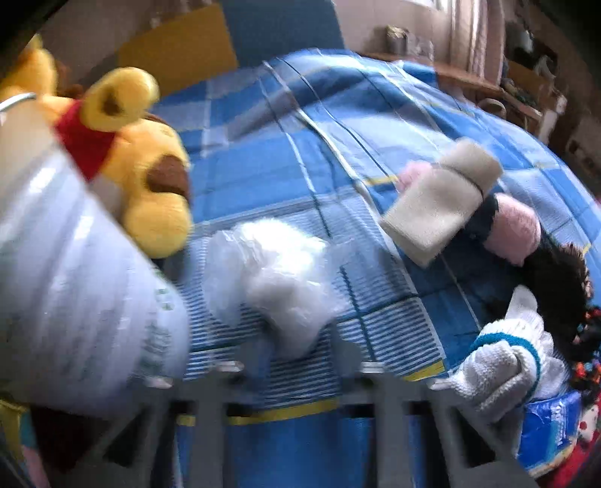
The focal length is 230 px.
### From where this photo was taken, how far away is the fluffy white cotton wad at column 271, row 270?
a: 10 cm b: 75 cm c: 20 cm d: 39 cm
a: 10 cm

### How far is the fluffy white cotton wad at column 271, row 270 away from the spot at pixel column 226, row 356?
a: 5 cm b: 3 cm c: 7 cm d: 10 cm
c: 7 cm

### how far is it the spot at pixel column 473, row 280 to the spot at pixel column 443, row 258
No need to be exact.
3 cm

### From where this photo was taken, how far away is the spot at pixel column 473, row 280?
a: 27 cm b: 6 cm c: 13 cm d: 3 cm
c: 13 cm

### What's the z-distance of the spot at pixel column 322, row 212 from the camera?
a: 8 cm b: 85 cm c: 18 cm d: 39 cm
c: 18 cm

